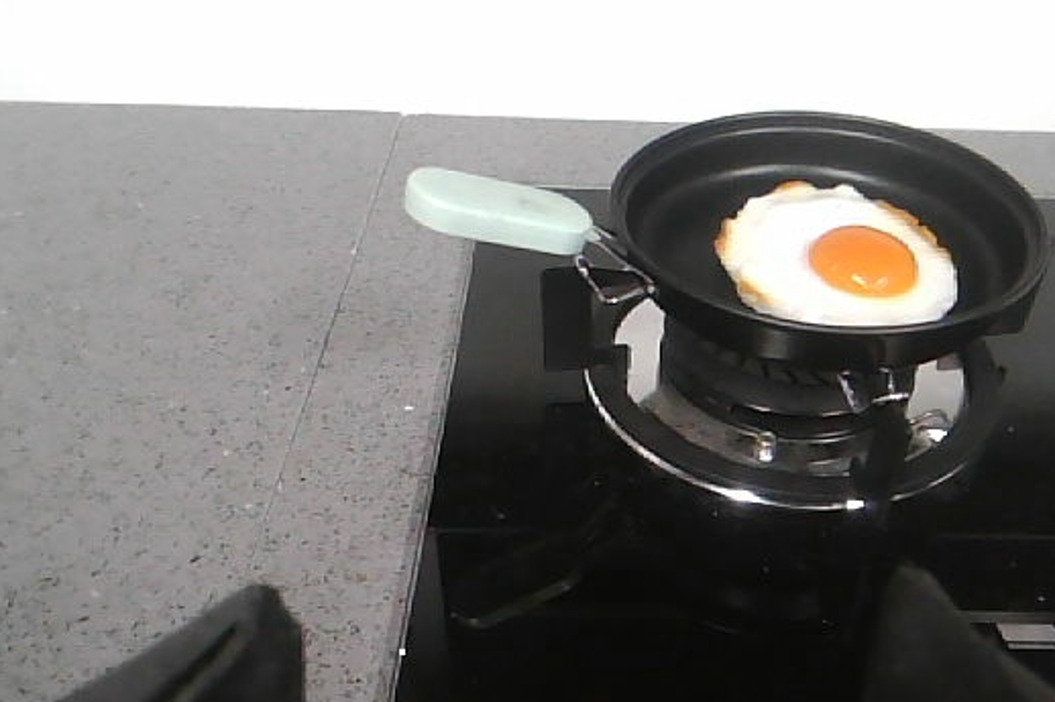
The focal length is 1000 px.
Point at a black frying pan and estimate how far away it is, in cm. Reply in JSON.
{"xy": [689, 178], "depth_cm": 43.6}
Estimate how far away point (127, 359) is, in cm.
44.8
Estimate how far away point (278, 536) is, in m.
0.371
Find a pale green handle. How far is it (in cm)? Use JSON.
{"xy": [463, 204], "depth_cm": 32.6}
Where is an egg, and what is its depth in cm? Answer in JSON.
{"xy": [836, 255], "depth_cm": 38.0}
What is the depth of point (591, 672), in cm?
32.6
